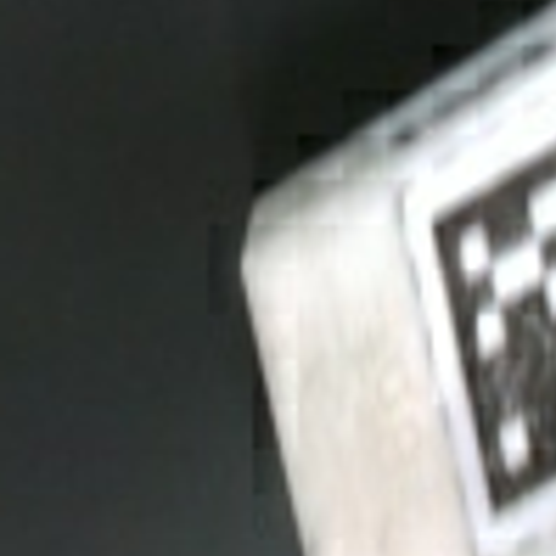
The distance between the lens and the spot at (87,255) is 12.8 cm.
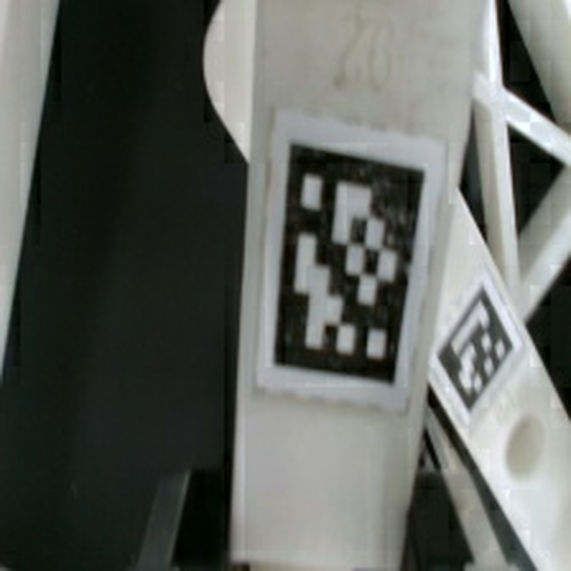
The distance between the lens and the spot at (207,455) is 17.5 cm.
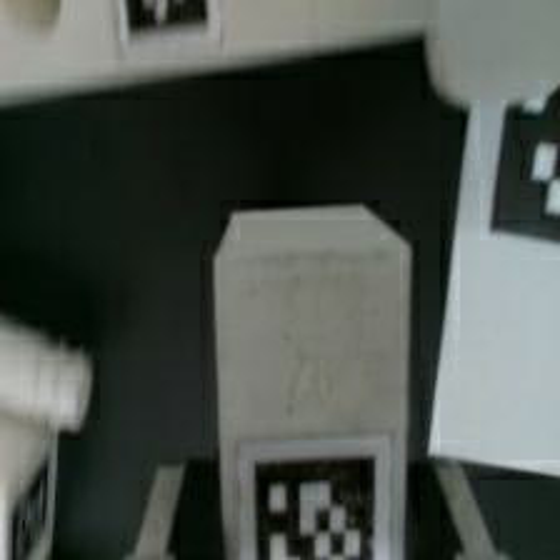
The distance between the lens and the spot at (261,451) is 6.9 cm.
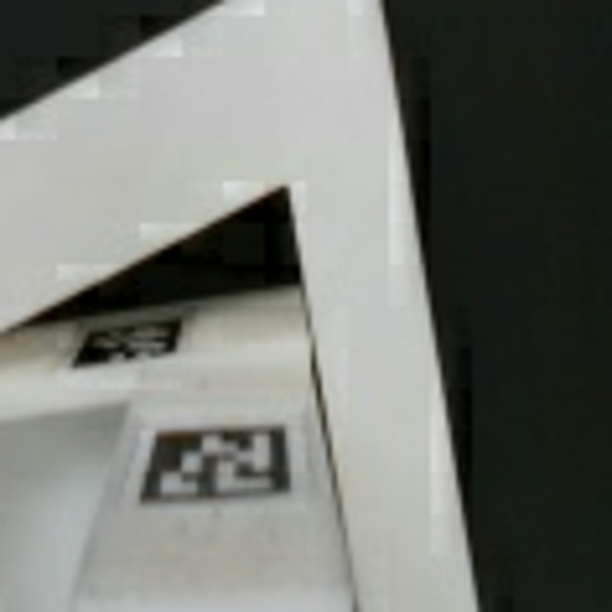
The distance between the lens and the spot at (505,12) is 17.2 cm.
